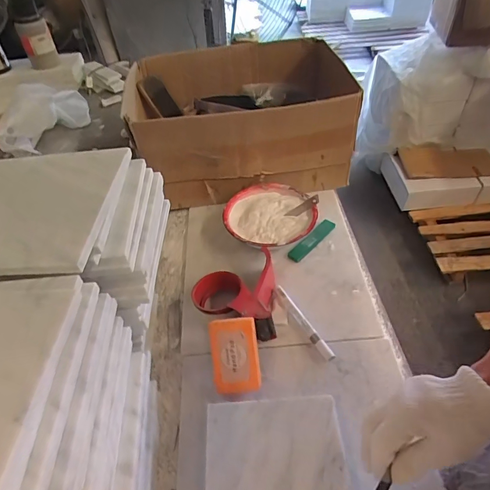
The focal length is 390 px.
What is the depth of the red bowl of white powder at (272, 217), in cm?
73.4
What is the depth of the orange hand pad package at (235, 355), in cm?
52.8
